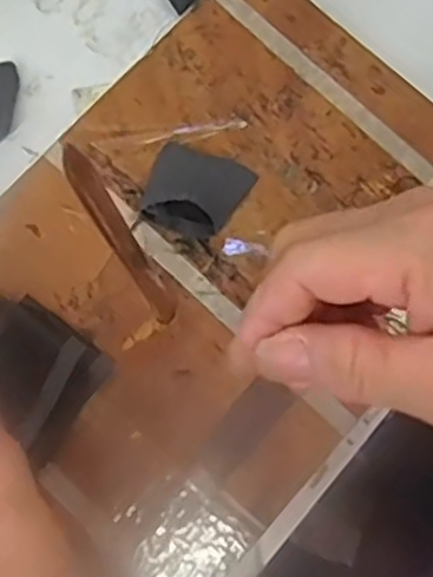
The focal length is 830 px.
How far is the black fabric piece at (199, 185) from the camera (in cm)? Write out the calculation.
Opposite edges: (152, 166), (237, 208)
Real size: about 4.1 cm
Size in the image = sqrt((237 - 152)^2 + (208 - 166)^2) = 95 px
Depth = focal length * real size / size in the image = 830 * 4.1 / 95 = 35.8 cm
